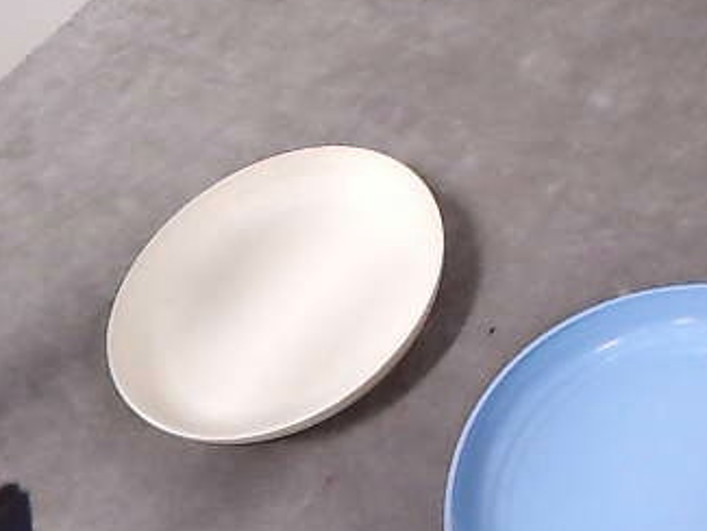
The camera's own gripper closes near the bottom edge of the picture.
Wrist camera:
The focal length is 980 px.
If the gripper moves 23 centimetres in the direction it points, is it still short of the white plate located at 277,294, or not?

Yep.

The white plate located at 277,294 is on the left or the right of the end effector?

left

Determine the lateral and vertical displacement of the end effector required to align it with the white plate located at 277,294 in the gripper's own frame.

Left by 6.5 centimetres; down by 13.9 centimetres.

